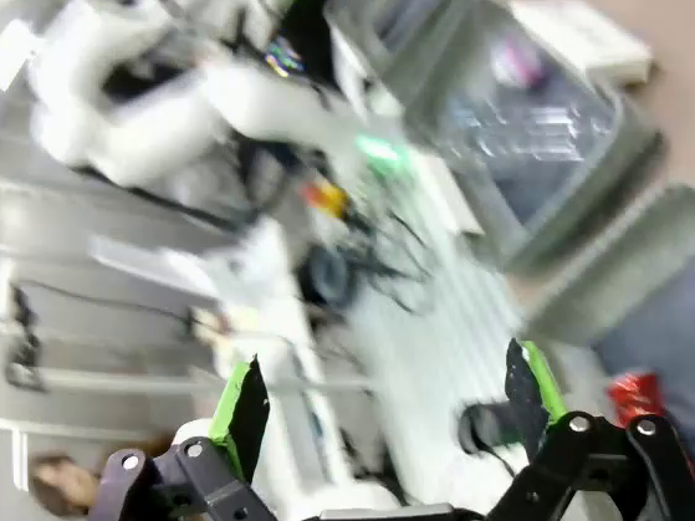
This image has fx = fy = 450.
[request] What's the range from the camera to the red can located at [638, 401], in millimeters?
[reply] 320
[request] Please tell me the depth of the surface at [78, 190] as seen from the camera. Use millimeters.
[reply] 2973
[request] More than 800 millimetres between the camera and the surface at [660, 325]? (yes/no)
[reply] no
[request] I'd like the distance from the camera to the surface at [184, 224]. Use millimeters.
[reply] 3408
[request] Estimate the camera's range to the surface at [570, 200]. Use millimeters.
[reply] 368
